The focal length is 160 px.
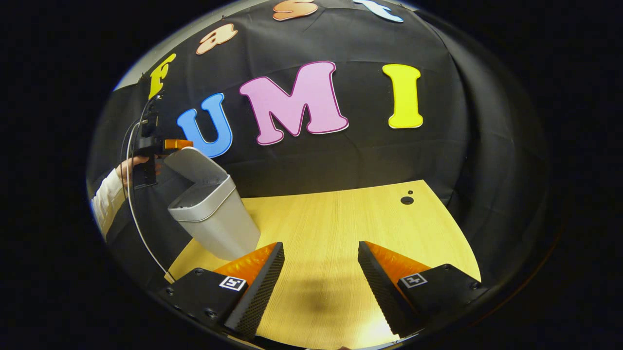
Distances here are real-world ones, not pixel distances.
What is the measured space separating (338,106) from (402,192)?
52.5 centimetres

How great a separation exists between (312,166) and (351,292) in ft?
1.92

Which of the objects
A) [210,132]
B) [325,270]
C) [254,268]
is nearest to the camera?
[254,268]

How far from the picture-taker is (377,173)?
70.1cm

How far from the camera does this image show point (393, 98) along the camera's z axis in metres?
0.48

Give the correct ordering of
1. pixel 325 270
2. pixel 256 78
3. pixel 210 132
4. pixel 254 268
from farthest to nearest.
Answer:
pixel 210 132 → pixel 256 78 → pixel 325 270 → pixel 254 268

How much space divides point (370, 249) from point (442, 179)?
890 mm

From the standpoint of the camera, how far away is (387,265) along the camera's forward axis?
0.301 feet

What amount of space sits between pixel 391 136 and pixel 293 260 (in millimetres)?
661

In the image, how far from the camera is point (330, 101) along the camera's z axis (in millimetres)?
523

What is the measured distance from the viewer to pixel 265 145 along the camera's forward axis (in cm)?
66.1

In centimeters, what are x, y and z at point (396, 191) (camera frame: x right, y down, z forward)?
(40.4, 6.9, 67.5)

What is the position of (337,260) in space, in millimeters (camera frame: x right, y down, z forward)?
(74, 287, 417)

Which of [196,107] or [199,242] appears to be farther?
[196,107]

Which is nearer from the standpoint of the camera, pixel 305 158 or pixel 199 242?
pixel 199 242

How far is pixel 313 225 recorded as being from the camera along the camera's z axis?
596mm

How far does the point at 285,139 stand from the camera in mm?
635

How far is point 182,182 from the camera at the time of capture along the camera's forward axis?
0.66 meters

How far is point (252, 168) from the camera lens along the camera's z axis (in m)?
0.74

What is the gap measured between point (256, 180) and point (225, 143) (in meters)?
0.28

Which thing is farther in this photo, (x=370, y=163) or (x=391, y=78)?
(x=370, y=163)

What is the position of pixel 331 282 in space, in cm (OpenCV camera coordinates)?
(5.1, 33.0, 34.6)

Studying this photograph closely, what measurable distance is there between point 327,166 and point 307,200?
0.721 ft
